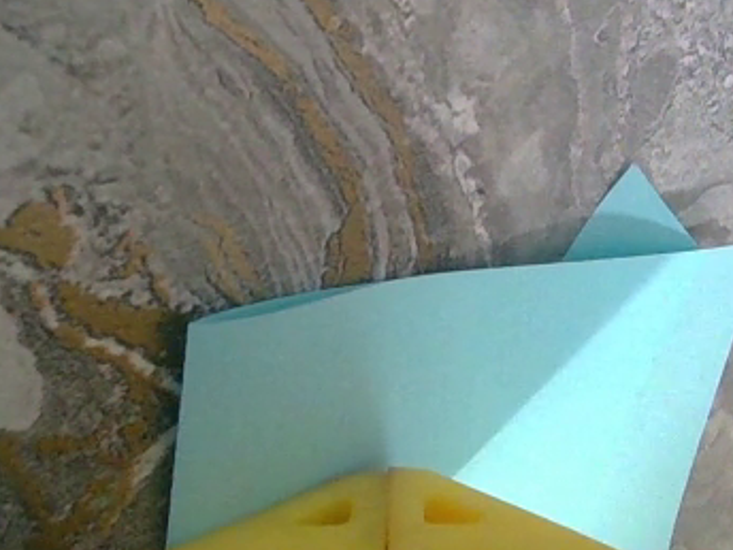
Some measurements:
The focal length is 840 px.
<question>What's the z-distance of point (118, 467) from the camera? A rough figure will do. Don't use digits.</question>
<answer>seventy-one millimetres</answer>
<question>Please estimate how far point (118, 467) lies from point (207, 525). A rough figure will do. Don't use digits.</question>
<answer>twelve millimetres</answer>
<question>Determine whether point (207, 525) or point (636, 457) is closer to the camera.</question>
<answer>point (207, 525)</answer>
